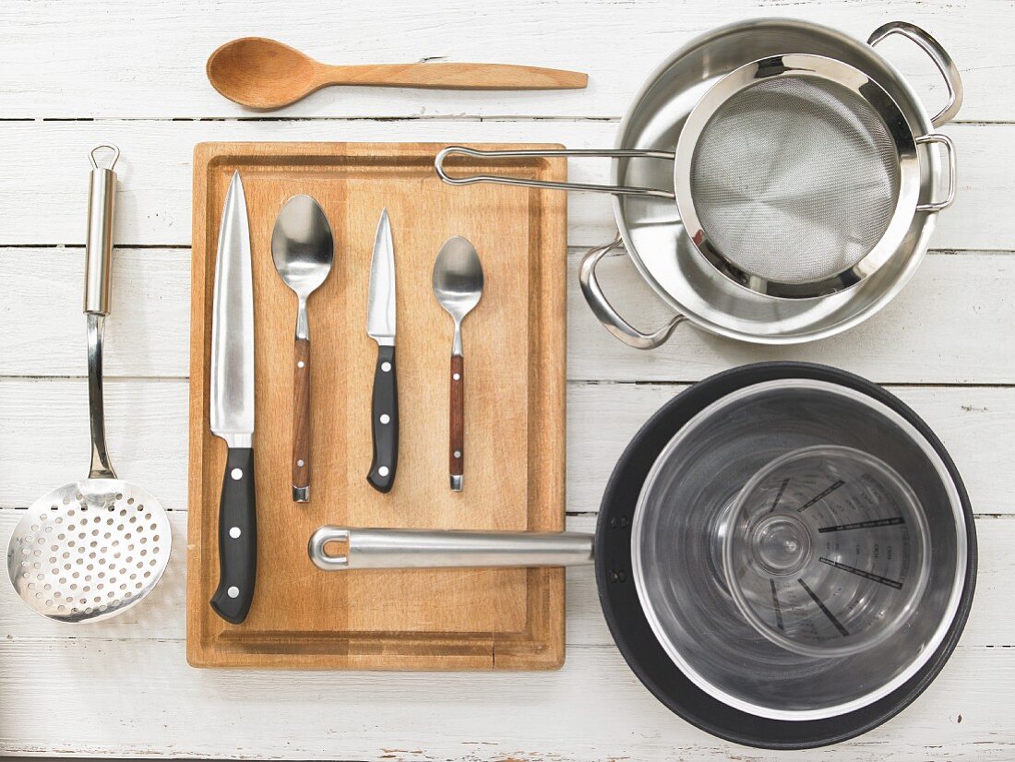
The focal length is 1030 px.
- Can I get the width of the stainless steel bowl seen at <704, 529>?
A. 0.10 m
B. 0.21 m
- B
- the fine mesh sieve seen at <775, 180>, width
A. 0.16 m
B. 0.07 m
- A
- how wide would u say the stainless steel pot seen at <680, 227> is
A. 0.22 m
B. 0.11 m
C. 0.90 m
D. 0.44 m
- A
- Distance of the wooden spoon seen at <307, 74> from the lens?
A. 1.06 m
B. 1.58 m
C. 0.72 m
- C
